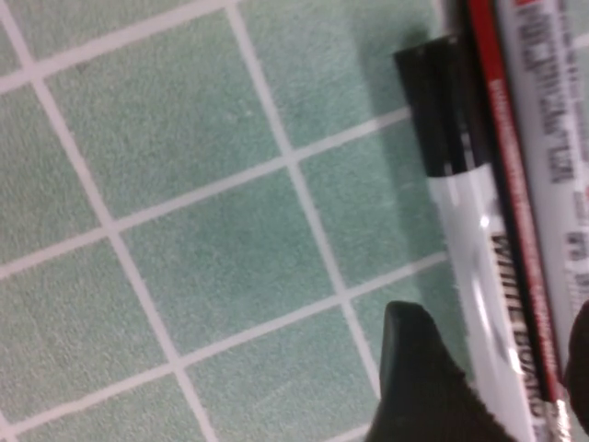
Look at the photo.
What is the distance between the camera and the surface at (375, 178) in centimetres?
The picture puts the surface at (375, 178) at a depth of 14 centimetres.
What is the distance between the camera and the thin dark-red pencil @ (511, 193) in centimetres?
The picture puts the thin dark-red pencil @ (511, 193) at a depth of 13 centimetres.
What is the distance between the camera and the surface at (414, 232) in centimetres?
The picture puts the surface at (414, 232) at a depth of 14 centimetres.
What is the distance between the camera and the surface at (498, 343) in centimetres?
The picture puts the surface at (498, 343) at a depth of 13 centimetres.
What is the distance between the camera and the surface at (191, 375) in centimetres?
The picture puts the surface at (191, 375) at a depth of 14 centimetres.
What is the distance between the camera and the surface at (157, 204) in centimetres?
The picture puts the surface at (157, 204) at a depth of 13 centimetres.
